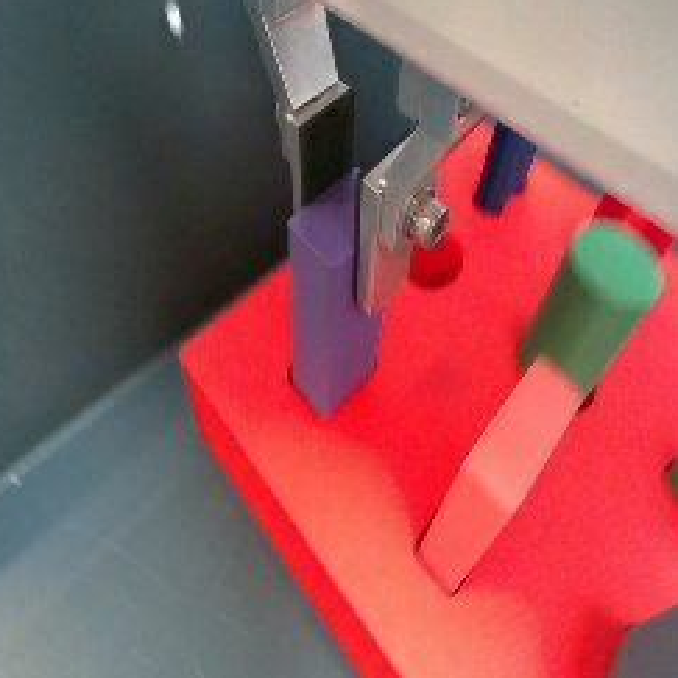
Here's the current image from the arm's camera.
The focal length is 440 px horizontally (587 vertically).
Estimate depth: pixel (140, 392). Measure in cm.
22.7
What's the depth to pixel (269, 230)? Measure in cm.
27.0
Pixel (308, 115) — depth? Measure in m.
0.131
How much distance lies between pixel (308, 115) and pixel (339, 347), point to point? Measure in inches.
2.4
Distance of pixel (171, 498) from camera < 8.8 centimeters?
No.
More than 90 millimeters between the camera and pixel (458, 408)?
Yes.
